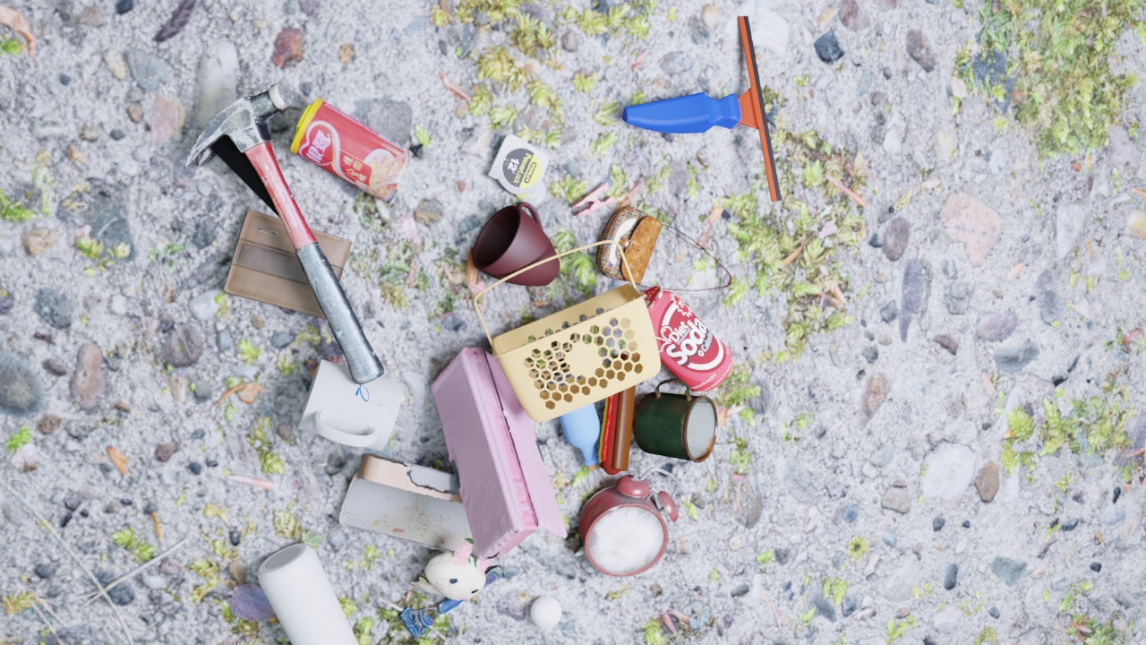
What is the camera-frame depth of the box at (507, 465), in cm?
95.7
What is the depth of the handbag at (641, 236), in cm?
106.4
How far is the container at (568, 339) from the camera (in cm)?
95.3
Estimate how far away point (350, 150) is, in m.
0.890
